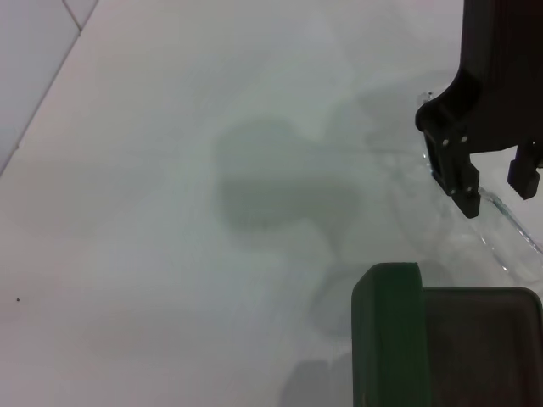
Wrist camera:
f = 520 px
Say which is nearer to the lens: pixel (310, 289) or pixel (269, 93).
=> pixel (310, 289)
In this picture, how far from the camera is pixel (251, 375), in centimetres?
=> 32.5 cm
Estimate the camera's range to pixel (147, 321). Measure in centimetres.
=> 35.5 cm
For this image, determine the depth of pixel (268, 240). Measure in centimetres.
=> 37.1 cm
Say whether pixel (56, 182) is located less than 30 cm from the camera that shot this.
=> no
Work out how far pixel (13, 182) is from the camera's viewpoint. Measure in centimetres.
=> 44.1 cm
